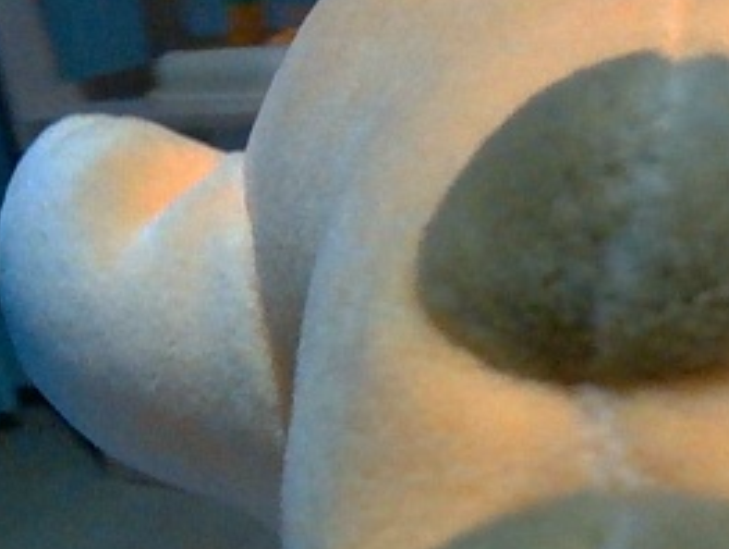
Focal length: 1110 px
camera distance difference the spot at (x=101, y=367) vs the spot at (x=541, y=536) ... 56 millimetres.
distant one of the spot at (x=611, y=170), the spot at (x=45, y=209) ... The spot at (x=45, y=209).
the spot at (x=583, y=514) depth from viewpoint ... 68 millimetres.
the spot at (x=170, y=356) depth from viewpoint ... 119 millimetres.
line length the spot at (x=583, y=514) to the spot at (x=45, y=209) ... 88 millimetres.
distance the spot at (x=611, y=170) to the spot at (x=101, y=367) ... 74 millimetres.
